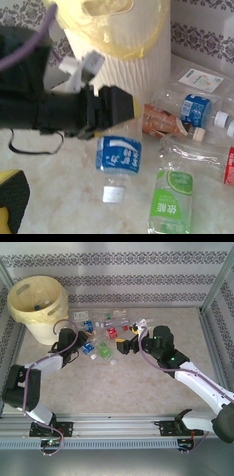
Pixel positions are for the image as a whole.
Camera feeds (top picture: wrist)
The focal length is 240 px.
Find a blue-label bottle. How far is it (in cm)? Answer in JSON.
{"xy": [119, 155], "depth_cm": 32.2}
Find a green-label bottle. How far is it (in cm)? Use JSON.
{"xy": [171, 204], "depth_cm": 33.1}
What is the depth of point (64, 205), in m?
0.409
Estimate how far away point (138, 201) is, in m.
0.398
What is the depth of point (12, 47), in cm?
22.8
